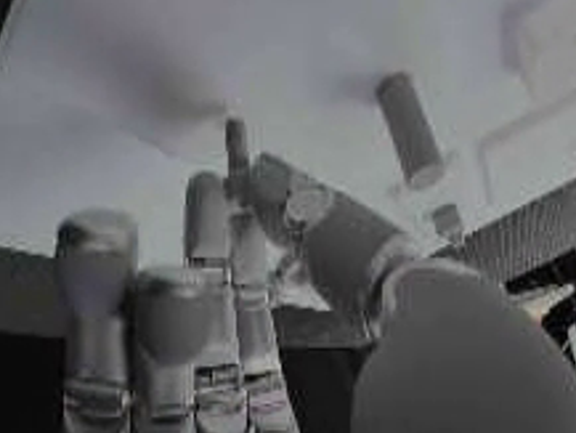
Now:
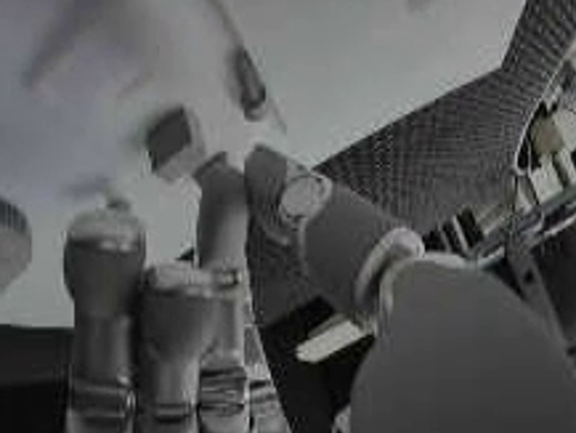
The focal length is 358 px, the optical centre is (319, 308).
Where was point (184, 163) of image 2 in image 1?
[453, 232]
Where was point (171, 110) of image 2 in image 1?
[446, 202]
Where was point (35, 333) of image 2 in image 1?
[294, 311]
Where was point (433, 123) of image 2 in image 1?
out of view
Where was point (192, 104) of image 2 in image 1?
[456, 199]
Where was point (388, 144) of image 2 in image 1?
[547, 201]
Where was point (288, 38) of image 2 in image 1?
[508, 170]
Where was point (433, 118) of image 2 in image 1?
out of view
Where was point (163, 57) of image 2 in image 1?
[453, 183]
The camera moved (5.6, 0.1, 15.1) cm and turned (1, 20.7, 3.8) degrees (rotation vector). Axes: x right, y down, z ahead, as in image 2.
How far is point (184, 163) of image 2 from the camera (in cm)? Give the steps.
Match in image 1: (453, 232)
Lens distortion: too large to triangulate
Estimated depth ≈ 13.6 cm
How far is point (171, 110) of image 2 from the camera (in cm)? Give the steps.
Match in image 1: (446, 202)
Lens distortion: too large to triangulate
Estimated depth ≈ 13.2 cm
